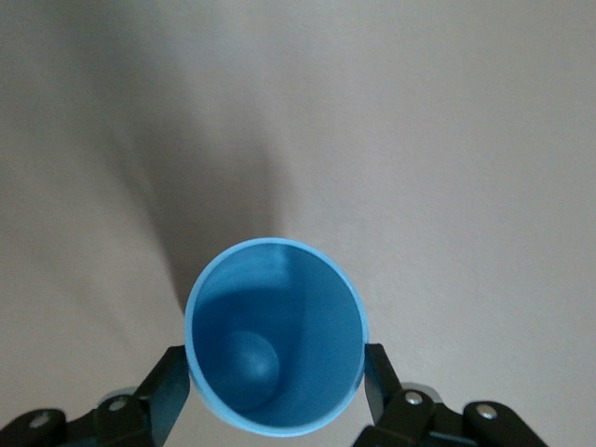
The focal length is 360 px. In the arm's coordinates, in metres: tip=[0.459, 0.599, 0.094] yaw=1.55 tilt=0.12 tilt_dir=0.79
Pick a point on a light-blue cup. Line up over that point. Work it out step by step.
Light-blue cup: at (276, 330)
Going straight down, the gripper lands at: (276, 356)
Error right in the picture: about 0.001 m
Error up in the picture: about -0.008 m, after correcting for the viewing angle (in raw pixels, the point is above the landing spot)
Picture right, in the arm's axes = (cos(yaw), sin(yaw)) = (cos(1.55), sin(1.55)) = (0.021, 1.000)
Picture up, in the arm's axes = (-sin(yaw), cos(yaw)) = (-1.000, 0.021)
Move = error right * picture right + error up * picture up = 0.001 * (0.021, 1.000) + (-0.008) * (-1.000, 0.021) = (0.008, 0.001) m
Target = tip + move = (0.459, 0.599) + (0.008, 0.001) = (0.467, 0.600) m
Distance to move = sqrt(0.008^2 + 0.001^2) = 0.008 m
Lined up before the move (within 0.02 m)? 0.008 < 0.02, so yes
